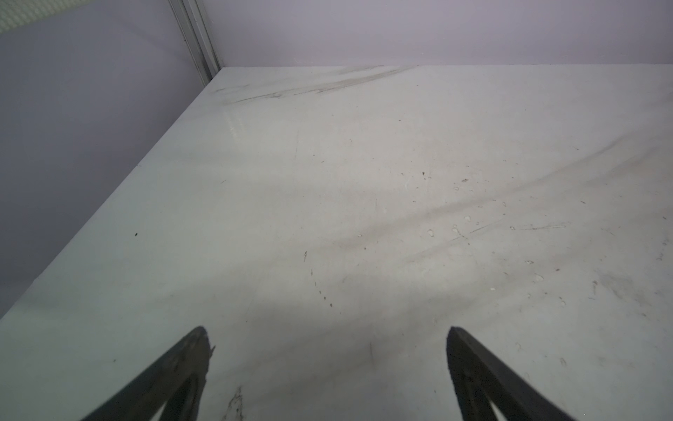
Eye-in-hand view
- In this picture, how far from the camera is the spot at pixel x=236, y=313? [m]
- Around 0.155 m
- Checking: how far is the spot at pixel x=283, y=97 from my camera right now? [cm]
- Around 32.5 cm
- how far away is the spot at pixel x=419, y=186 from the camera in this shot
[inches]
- Around 8.2 in
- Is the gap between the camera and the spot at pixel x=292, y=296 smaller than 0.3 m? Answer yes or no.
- Yes
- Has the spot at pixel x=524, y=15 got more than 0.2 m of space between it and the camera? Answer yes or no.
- Yes
